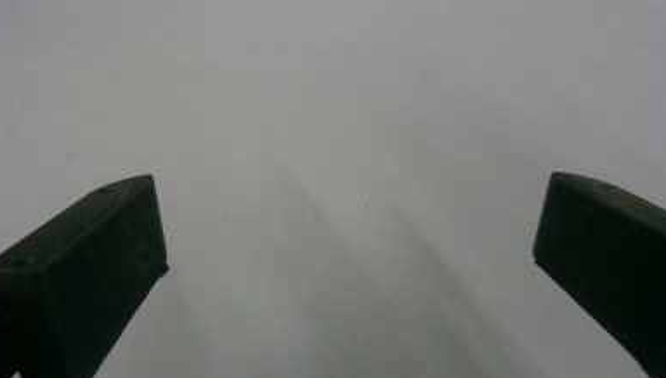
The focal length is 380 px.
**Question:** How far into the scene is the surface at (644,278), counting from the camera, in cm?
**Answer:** 6.7

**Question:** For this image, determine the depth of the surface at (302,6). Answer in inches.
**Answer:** 7.7

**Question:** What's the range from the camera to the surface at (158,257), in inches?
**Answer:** 3.4

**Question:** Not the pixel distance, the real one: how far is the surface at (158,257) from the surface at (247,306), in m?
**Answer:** 0.052

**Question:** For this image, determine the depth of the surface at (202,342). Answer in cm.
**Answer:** 12.5

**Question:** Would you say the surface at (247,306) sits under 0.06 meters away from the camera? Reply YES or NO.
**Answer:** NO

